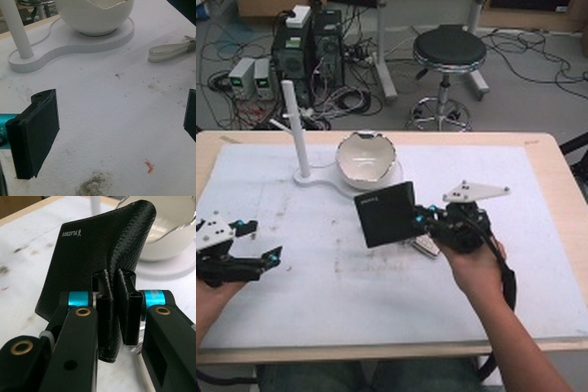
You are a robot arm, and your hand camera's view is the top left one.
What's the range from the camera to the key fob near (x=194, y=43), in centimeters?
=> 29.1
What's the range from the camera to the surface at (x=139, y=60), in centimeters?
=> 28.8
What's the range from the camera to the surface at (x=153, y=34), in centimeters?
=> 35.6
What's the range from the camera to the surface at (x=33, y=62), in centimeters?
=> 27.7
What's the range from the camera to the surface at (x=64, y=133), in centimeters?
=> 19.5
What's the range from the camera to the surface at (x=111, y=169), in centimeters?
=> 16.3
